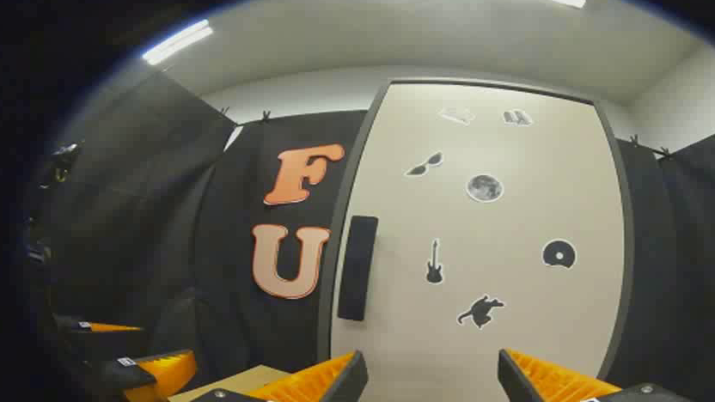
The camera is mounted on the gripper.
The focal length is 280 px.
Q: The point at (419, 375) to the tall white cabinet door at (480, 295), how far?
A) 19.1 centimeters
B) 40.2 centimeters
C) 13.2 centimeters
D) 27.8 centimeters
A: C
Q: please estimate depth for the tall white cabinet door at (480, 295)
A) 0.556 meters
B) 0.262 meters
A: B
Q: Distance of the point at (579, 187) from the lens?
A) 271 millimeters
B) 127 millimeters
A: A
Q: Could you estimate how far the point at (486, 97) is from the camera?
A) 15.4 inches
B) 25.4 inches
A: A
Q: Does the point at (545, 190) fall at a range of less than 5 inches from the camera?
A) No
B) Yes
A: A
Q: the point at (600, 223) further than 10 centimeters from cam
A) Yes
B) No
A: A
